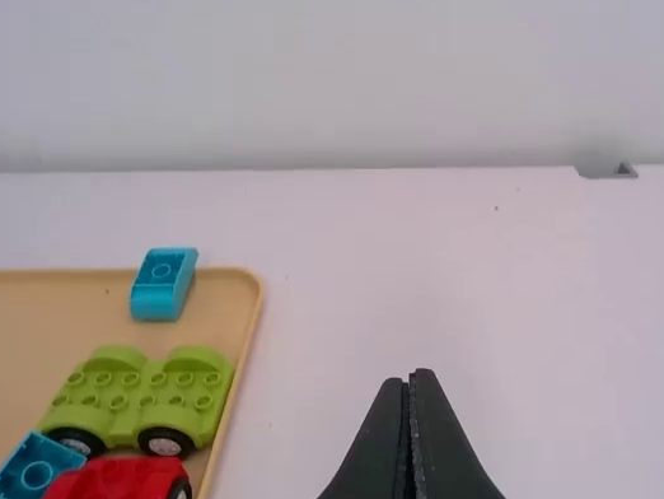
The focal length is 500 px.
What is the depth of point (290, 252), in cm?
43.5
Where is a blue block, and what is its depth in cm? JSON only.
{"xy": [168, 267], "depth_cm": 36.6}
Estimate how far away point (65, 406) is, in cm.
26.7
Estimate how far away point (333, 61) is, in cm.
52.2
